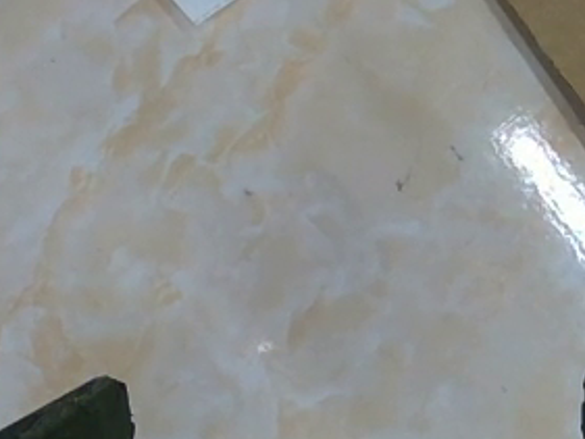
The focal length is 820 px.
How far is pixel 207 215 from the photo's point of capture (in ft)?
0.95

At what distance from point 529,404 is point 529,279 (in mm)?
45

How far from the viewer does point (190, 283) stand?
28.7 centimetres

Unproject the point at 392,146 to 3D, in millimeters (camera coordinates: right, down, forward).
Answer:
(36, -26, 294)

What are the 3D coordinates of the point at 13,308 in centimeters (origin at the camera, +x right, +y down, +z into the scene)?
(-9.6, 3.1, 28.6)

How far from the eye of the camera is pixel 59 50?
0.979 ft

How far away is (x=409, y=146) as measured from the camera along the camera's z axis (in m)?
0.29

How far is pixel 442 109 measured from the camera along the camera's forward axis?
296 mm

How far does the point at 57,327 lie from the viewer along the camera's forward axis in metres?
0.29

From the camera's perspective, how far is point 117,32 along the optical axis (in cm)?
29.9

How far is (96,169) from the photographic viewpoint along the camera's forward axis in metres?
0.29

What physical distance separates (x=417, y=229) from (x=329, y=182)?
0.04 meters

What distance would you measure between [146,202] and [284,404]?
8.6 centimetres

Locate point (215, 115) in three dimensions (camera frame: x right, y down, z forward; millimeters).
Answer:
(-27, -36, 295)

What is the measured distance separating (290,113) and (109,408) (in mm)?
175

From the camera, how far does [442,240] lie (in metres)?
0.29

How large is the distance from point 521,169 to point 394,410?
0.323 ft

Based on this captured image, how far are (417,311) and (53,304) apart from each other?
0.418 ft
